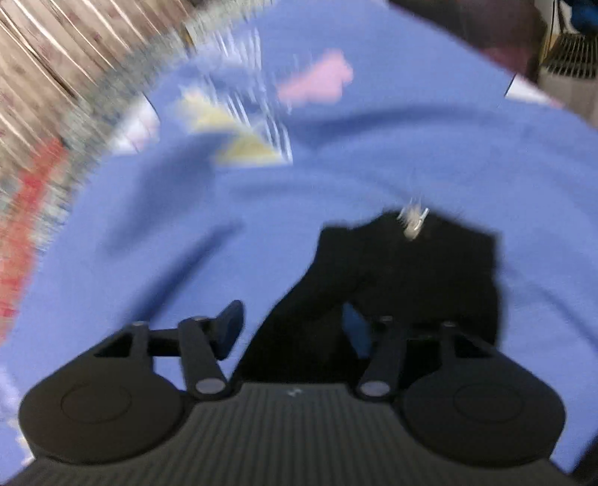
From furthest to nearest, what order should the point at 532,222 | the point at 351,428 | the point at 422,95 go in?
the point at 422,95 → the point at 532,222 → the point at 351,428

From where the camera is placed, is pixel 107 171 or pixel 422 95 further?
pixel 107 171

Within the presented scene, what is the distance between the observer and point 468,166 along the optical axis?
0.184m

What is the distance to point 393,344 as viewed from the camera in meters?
0.075

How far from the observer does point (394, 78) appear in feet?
0.795

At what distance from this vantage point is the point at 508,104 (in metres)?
0.190

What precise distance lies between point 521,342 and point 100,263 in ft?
1.267

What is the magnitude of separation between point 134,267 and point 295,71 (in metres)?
0.278

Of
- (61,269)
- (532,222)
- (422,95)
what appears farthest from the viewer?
(61,269)

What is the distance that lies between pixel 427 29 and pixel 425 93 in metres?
0.130

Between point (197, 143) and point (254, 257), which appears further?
point (197, 143)

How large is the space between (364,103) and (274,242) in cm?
16.3

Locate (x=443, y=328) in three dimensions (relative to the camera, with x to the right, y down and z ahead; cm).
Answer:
(5.2, 2.9, 8.3)

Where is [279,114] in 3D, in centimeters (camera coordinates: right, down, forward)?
(-1.3, -13.7, 27.7)

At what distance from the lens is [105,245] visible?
0.268 meters

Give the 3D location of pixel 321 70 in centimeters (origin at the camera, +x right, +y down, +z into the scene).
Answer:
(3.4, -19.2, 26.8)

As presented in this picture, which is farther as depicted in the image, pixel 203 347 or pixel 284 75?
pixel 284 75

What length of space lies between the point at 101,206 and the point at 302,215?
9.48 inches

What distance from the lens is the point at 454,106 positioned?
20.9 centimetres

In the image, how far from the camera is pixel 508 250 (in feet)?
0.485

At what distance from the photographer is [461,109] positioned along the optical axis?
206 millimetres

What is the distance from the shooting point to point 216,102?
28.5 cm

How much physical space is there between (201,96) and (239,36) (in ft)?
0.358
